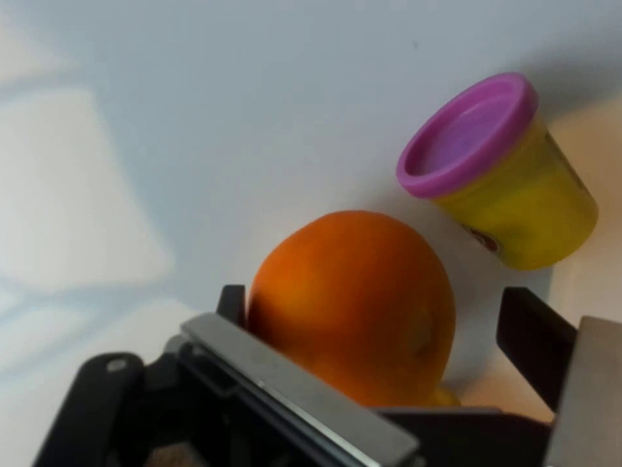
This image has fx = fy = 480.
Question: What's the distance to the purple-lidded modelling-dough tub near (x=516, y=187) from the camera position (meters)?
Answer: It's 0.151m away.

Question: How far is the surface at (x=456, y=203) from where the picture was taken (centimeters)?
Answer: It's 15.8cm away.

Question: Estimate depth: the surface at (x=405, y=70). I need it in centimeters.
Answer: Its depth is about 18.5cm.

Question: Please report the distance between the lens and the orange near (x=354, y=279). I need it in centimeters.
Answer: 14.7cm.

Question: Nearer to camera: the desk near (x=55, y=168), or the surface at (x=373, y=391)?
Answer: That's the surface at (x=373, y=391).

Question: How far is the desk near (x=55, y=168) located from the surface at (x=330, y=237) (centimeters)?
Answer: I get 12.8cm.

